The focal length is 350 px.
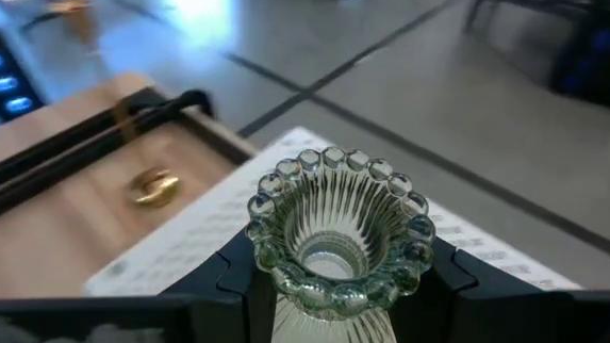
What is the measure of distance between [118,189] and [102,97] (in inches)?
8.62

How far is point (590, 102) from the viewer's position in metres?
2.00

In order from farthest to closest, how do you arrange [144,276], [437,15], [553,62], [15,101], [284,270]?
[437,15] > [553,62] > [15,101] > [144,276] > [284,270]

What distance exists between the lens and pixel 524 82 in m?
2.13

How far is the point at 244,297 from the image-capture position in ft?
0.19

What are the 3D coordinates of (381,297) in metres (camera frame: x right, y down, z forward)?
(0.016, 0.026, 0.071)

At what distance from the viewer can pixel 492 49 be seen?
7.887 feet

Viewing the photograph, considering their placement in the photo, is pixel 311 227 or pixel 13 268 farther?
pixel 13 268

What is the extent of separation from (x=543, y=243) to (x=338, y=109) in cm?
115.4

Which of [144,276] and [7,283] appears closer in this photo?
[144,276]

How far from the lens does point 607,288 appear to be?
1.25m

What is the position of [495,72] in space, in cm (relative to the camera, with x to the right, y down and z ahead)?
(122.7, -63.5, 220.9)

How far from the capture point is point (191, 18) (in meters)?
2.72

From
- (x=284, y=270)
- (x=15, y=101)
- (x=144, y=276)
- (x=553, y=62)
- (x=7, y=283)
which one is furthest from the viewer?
(x=553, y=62)

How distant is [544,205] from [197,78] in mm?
1979

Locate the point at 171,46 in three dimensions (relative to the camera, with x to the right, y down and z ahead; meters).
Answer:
(-0.954, -0.897, 2.426)

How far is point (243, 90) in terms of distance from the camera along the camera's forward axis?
6.774 ft

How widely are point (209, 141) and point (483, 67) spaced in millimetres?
2270

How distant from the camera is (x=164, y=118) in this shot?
53.4cm

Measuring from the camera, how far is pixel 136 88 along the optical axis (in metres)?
0.59

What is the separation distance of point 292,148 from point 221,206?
0.279ft

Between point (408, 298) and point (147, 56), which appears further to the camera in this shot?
point (147, 56)

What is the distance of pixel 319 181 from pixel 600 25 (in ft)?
7.75
